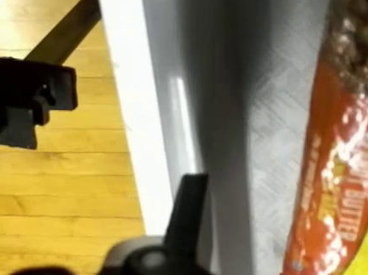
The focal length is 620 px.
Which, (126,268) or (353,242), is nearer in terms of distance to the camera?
(126,268)

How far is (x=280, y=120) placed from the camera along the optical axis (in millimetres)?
175

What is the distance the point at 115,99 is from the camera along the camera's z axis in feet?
4.105

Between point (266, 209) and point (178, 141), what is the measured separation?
1.63 inches

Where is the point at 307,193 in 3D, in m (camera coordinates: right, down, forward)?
(0.033, 0.015, 0.162)

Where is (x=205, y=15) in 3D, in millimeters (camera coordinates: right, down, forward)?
(5, -30, 151)

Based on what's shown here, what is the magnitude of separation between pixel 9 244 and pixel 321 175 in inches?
58.03

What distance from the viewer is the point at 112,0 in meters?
0.167

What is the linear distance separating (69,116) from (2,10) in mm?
241

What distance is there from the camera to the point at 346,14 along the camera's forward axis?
0.135 m

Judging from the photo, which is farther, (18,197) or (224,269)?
(18,197)

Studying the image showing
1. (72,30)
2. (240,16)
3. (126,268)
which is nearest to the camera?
(126,268)

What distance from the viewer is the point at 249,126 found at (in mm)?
178

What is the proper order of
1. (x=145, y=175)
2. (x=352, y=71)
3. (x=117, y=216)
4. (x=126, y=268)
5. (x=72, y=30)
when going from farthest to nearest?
(x=117, y=216) → (x=72, y=30) → (x=145, y=175) → (x=352, y=71) → (x=126, y=268)

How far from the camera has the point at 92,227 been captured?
1.461m

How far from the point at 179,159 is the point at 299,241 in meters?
0.040

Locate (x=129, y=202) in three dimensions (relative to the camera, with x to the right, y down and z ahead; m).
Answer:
(-0.116, 0.142, 1.398)

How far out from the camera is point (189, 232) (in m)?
0.127

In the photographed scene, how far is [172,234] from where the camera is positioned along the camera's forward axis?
5.00 inches

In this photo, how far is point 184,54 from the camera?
0.500ft

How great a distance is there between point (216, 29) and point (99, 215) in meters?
1.311

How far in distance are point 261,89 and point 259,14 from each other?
0.072ft

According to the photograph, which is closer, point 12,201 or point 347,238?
point 347,238
